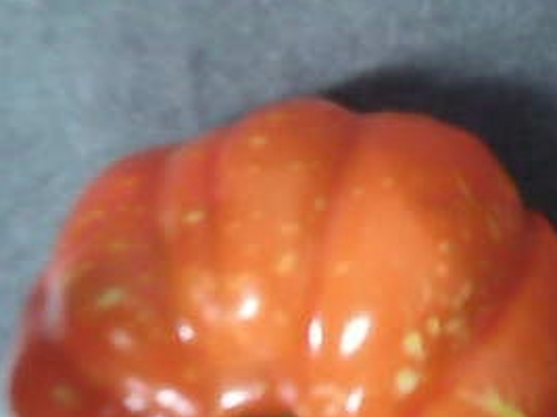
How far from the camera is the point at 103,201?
0.411 ft

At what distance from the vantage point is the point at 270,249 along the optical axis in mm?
110

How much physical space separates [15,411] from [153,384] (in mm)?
21

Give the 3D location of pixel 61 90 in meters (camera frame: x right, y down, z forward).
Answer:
(-0.037, -0.020, 0.161)

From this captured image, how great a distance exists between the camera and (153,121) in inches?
6.30

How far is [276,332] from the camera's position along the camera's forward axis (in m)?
0.110

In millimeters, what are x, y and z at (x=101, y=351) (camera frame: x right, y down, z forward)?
(-21, 17, 114)

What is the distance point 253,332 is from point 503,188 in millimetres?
36

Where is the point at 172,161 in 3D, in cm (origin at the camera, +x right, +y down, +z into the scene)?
(-1.4, -0.6, 12.6)

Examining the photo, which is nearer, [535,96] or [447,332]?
[447,332]

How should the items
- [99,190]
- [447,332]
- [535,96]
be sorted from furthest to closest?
[535,96]
[99,190]
[447,332]

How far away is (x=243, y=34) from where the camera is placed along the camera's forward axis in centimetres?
15.3

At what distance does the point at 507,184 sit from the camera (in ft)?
0.395

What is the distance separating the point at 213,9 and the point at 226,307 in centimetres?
6.2

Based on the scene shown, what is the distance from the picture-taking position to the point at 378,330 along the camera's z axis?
107 mm

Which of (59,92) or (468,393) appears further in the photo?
(59,92)

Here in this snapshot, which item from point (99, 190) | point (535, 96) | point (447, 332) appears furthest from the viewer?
point (535, 96)

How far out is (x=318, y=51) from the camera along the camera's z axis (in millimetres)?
152

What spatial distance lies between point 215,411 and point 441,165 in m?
0.040

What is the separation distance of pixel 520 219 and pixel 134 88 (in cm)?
7.2

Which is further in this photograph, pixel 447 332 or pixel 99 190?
pixel 99 190

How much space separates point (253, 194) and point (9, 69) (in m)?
0.069

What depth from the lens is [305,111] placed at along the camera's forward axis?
0.122 meters
